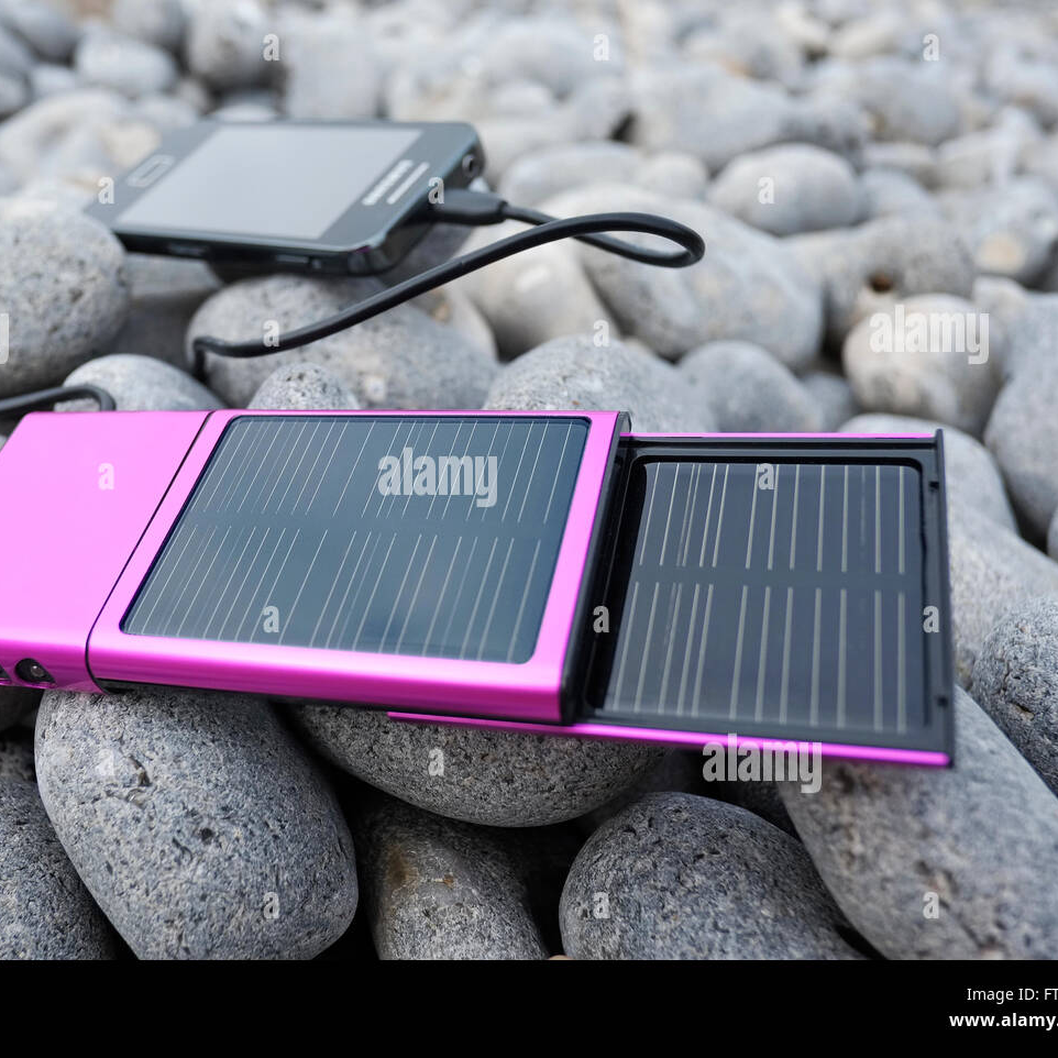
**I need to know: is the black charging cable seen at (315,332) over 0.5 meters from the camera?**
no

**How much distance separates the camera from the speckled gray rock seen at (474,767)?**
0.263 meters

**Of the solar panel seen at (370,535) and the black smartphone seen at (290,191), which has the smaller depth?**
the solar panel

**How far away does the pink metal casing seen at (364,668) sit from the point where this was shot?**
0.227 meters

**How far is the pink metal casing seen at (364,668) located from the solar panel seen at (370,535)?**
0.031 meters

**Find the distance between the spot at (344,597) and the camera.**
0.241 meters

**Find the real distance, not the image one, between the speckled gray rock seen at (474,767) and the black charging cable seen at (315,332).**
0.123 meters

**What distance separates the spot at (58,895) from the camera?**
0.273 meters

